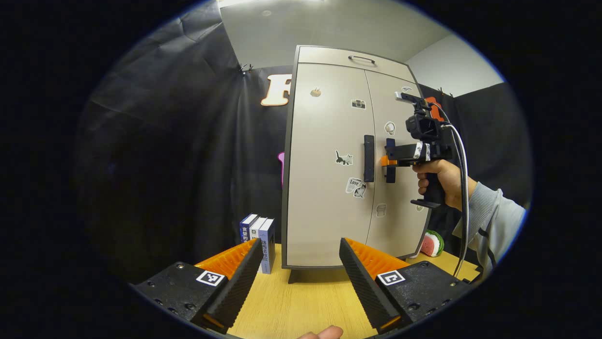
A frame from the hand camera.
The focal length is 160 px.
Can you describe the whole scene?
A light-coloured cabinet with dark handles and several stickers stands on a wooden surface in front of black curtains. On the right, a person's hand holds a black gripper device with orange parts near the cabinet's handles. The black and orange jaws of another gripper reach in from the bottom of the view.
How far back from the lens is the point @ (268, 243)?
The camera's distance to the point @ (268, 243) comes out to 50.1 centimetres.
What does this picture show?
It shows a pale two-door cabinet with stickers on it, standing on a yellowish wooden surface, while a hand holds a gripper device up to one of its handles.
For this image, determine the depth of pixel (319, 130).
The distance between the lens and pixel (319, 130) is 41.8 centimetres.
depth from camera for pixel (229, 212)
From the lens, pixel (229, 212) is about 81.4 centimetres away.
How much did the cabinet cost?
Can't tell from the photo.
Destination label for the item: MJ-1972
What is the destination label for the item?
MJ-1972
